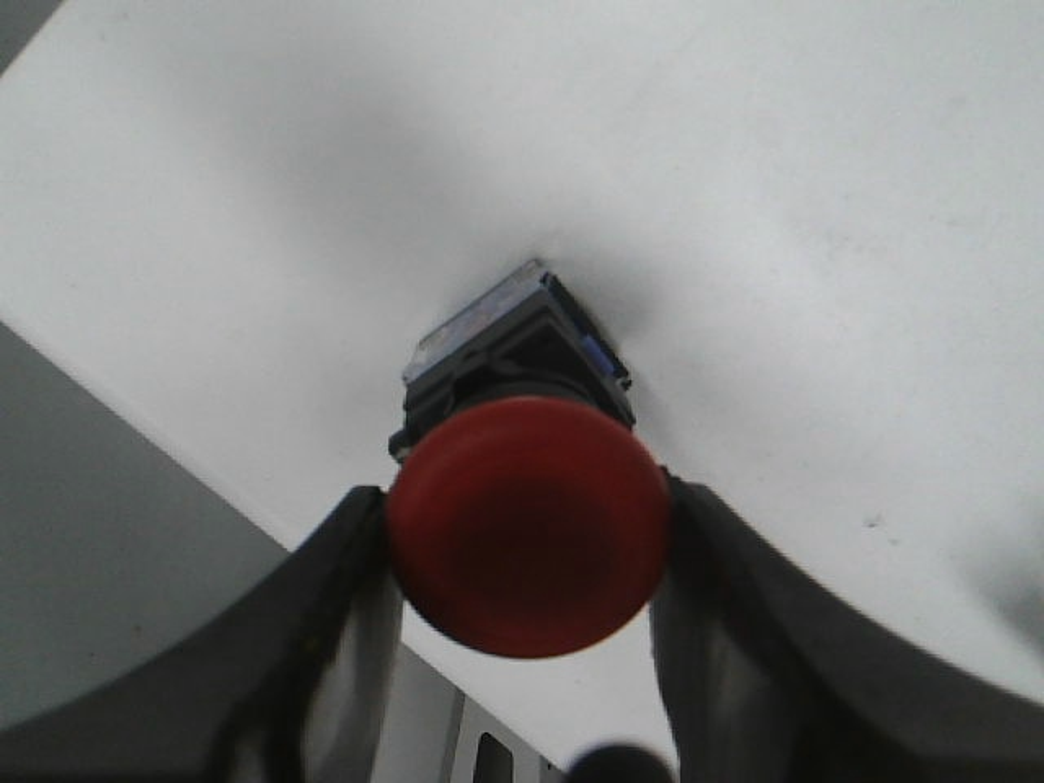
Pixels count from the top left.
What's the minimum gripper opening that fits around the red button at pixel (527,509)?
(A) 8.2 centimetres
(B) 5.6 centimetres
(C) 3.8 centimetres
C
